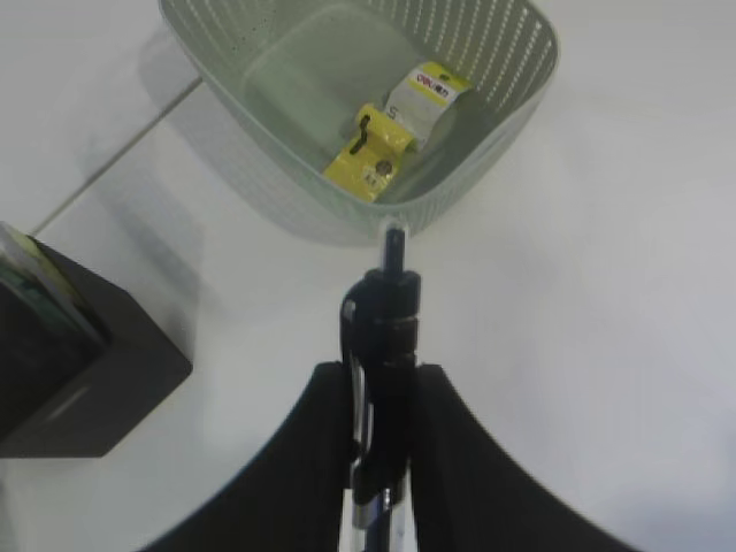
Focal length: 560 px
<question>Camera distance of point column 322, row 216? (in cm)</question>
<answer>37.7 cm</answer>
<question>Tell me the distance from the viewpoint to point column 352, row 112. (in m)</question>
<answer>0.395 m</answer>
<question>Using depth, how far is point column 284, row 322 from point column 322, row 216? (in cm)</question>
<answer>7.5 cm</answer>
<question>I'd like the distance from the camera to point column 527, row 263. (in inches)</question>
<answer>14.1 in</answer>
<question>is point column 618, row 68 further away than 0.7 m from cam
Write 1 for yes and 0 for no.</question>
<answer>0</answer>
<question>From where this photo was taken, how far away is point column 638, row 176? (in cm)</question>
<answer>37.2 cm</answer>
